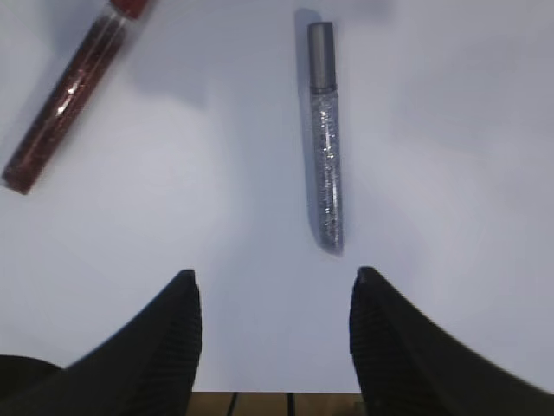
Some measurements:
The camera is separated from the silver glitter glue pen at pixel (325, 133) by 0.223 m.
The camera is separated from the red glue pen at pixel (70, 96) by 0.192 m.
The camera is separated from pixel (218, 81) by 0.213 m.
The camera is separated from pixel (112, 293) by 0.243 m.
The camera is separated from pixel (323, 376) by 0.302 m.
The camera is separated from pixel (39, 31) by 0.190 m.
